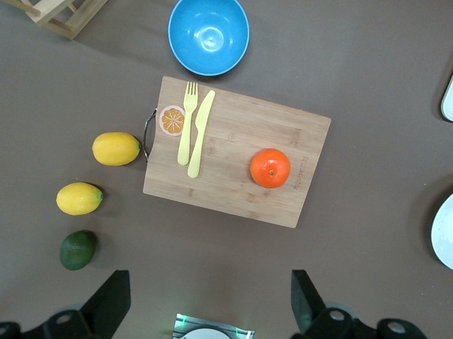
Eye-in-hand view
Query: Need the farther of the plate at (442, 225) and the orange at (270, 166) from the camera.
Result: The plate
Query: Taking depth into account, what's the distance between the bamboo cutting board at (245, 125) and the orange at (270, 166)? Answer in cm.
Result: Around 9.7 centimeters
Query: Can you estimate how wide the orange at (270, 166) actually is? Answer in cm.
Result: Around 7.2 centimeters
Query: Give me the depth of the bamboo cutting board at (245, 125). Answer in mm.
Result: Around 530 millimeters
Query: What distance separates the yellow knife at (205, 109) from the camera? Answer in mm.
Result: Around 520 millimeters
